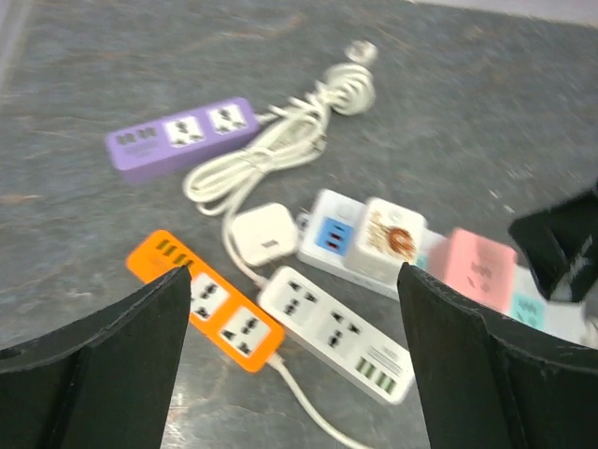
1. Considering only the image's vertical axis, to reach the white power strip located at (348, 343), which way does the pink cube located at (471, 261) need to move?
Down.
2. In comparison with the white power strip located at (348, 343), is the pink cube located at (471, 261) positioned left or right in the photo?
Right.
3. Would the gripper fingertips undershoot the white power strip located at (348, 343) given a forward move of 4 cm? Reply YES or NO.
YES.
